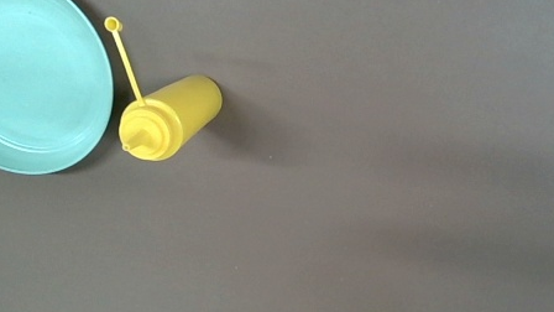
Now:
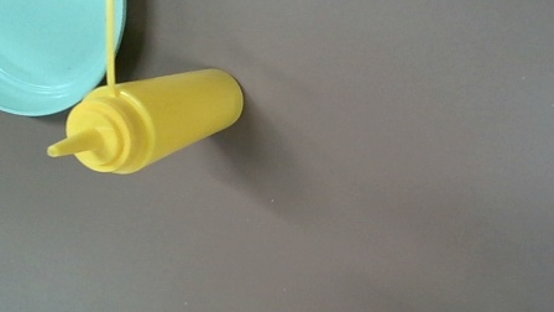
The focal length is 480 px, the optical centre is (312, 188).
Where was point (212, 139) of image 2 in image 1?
[207, 128]
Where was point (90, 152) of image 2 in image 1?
[143, 146]
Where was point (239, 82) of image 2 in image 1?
[211, 78]
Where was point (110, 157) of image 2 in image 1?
[158, 145]
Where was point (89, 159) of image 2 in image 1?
[141, 151]
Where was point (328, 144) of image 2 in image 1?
[293, 97]
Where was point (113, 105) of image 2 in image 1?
[147, 109]
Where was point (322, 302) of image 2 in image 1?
[336, 219]
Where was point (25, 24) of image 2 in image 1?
[31, 102]
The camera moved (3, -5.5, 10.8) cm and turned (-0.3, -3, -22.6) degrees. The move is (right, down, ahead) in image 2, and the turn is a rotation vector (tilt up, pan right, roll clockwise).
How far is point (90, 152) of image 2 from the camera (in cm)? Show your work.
Same point in image 1: (143, 146)
Lens distortion: small
Without the rotation = (143, 146) rotated by (0.3, 3, 22.6) degrees = (199, 88)
Parallax in x = 199 - 90 = 109 px
Pixels from centre = 199 - 312 = -113 px
Depth = (focal length × move right - pixels from centre × move ahead) / parallax = (480 × 3 - (-113) × 10.8) / 109 = (1440 - (-1220.4)) / 109 = 2660.4 / 109 = 24.4 cm
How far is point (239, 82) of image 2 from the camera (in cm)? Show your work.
Same point in image 1: (211, 78)
Lens distortion: small
Without the rotation = (211, 78) rotated by (0.3, 3, 22.6) degrees = (286, 51)
Parallax in x = 286 - 239 = 47 px
Pixels from centre = 286 - 312 = -26 px
Depth = (focal length × move right - pixels from centre × move ahead) / parallax = (480 × 3 - (-26) × 10.8) / 47 = (1440 - (-280.8)) / 47 = 1720.8 / 47 = 36.6 cm
